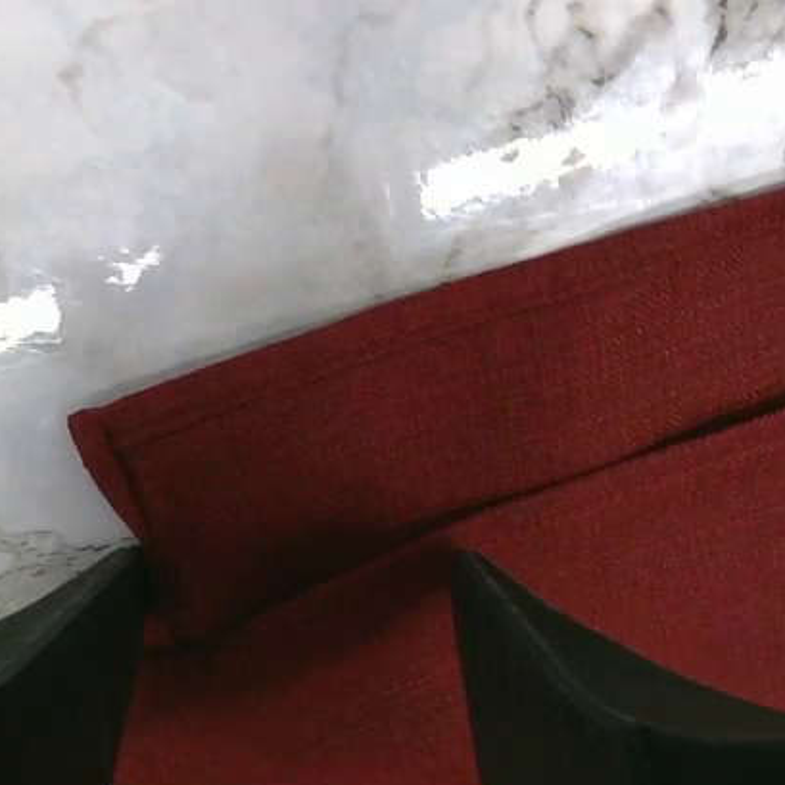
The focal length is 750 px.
Could you tell me how far to the left or right the cloth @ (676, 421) is from the fingers? Don't use digits.

Right three inches

